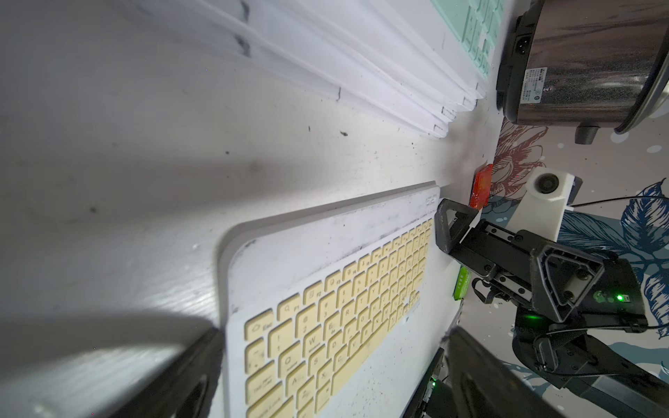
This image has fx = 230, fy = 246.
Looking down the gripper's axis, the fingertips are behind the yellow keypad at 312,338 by 29 mm.
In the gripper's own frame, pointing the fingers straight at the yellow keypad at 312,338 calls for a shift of 13 mm to the left and 43 mm down.
